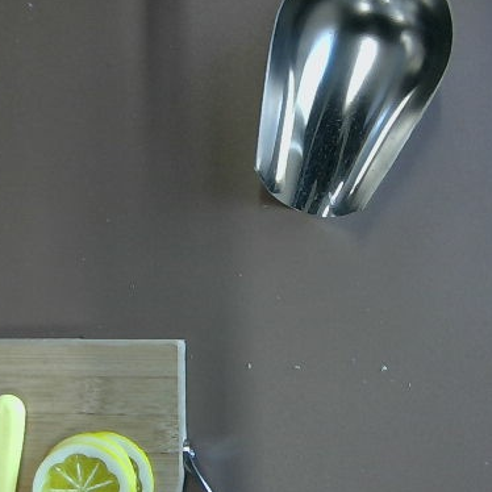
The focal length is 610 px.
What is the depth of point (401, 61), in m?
0.337
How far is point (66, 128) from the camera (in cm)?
38.2
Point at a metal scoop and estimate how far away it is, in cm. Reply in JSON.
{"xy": [363, 26], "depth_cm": 34.1}
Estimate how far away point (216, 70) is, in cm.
37.5
